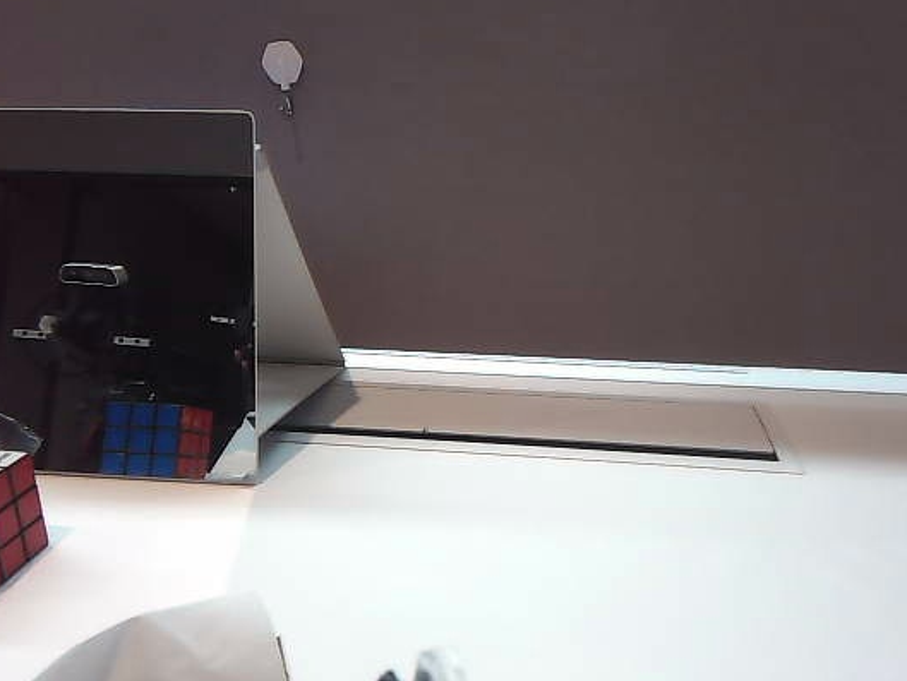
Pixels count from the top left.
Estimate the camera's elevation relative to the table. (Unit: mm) 250 millimetres
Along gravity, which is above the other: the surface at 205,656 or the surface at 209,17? The surface at 209,17
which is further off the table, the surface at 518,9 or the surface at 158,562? The surface at 518,9
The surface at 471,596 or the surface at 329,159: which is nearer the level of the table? The surface at 471,596
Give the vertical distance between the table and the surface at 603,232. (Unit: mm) 129 millimetres
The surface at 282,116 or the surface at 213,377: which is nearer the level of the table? The surface at 213,377
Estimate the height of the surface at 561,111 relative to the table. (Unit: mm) 219 millimetres
